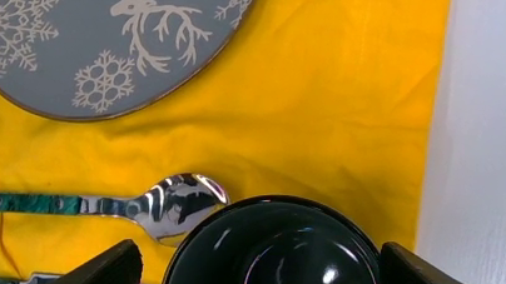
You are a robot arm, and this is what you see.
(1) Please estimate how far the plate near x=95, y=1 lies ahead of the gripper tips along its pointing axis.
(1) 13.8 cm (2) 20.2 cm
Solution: (2) 20.2 cm
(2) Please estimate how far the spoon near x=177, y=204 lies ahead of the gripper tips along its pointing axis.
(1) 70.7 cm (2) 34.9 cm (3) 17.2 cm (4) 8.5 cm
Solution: (4) 8.5 cm
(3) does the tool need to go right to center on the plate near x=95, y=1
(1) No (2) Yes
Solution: (1) No
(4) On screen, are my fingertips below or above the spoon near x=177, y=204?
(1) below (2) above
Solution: (1) below
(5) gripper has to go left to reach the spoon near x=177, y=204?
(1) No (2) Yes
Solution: (2) Yes
